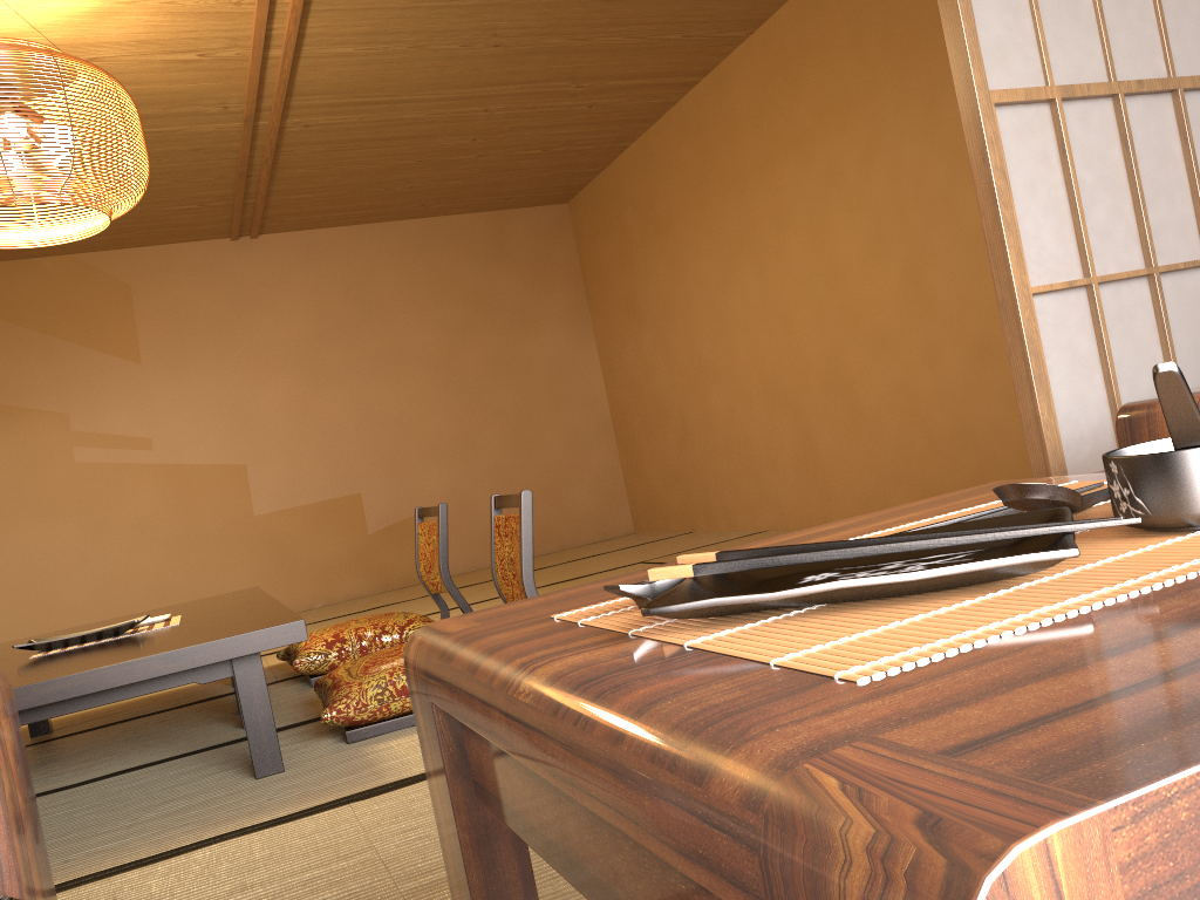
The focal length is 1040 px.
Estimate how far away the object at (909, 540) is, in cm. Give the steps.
Opposite edges: (679, 562), (1138, 517)
Actual size ≈ 22.1 cm
Size in the image = √((1138 − 679)² + (562 − 517)²) = 461 px
Depth = focal length × actual size / size in the image = 1040 × 22.1 / 461 = 49.9 cm
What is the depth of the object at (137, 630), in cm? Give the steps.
Opposite edges: (32, 652), (181, 616)
Actual size ≈ 46.9 cm
Size in the image = √((181 − 32)² + (652 − 616)²) = 153 px
Depth = focal length × actual size / size in the image = 1040 × 46.9 / 153 = 318.8 cm
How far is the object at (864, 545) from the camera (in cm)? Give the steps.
Opposite edges: (650, 570), (1140, 517)
Actual size ≈ 22.5 cm
Size in the image = √((1140 − 650)² + (570 − 517)²) = 493 px
Depth = focal length × actual size / size in the image = 1040 × 22.5 / 493 = 47.5 cm
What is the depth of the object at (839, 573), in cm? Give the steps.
Opposite edges: (643, 608), (1074, 537)
Actual size ≈ 20.2 cm
Size in the image = √((1074 − 643)² + (608 − 537)²) = 437 px
Depth = focal length × actual size / size in the image = 1040 × 20.2 / 437 = 48.1 cm
